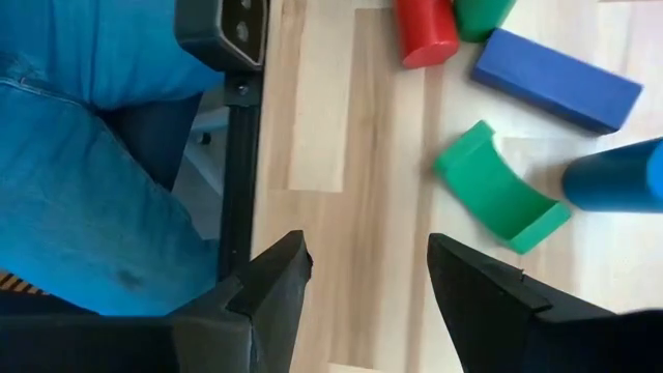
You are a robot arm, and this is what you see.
checking depth order, point x=487, y=220 or point x=299, y=151 nearer the camera? point x=487, y=220
Now find how far point x=299, y=151 is from point x=510, y=24. A rough figure will do. 14 cm
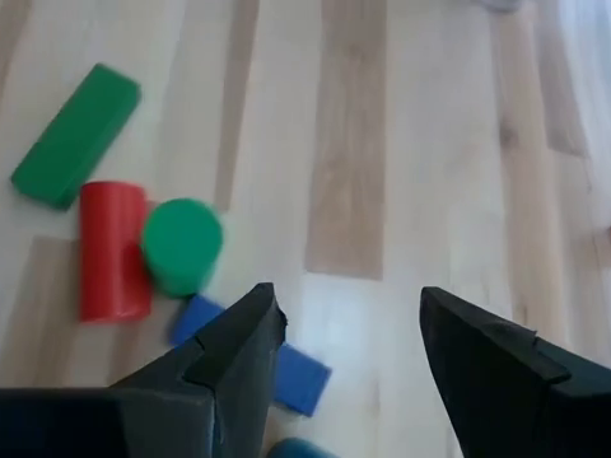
checking depth order, point x=75, y=364 or point x=60, y=28 nearer the camera? point x=75, y=364
Now find how far point x=148, y=33 is from point x=21, y=346. A rough figure will do. 18 cm
